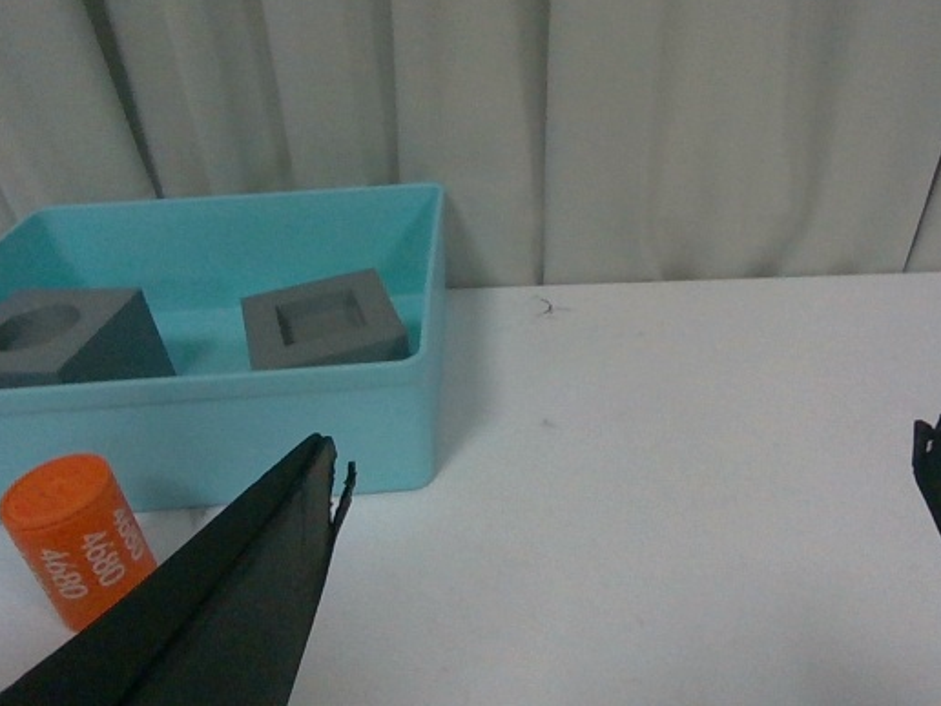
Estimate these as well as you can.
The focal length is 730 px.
- Do I correct left or right to get aligned with the square-recess cube at pixel x=334, y=321?
= left
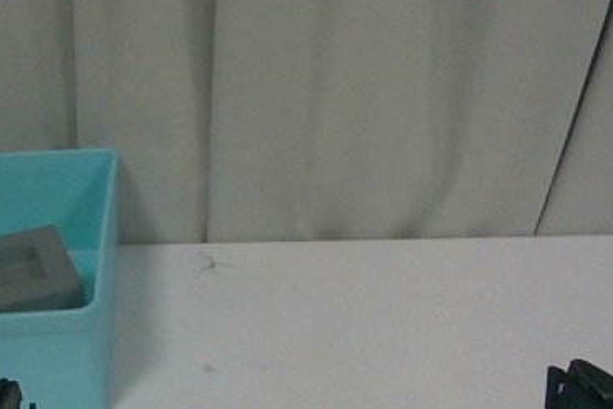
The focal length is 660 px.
- Do I correct left or right to get aligned with the square-recess cube at pixel x=20, y=270?
= left
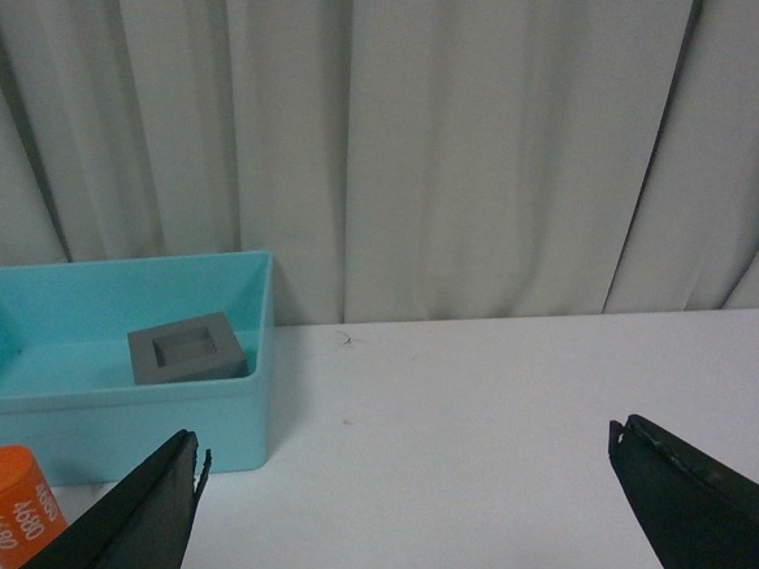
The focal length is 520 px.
- Do I correct left or right to get aligned with the orange cylinder at pixel x=0, y=487?
= left
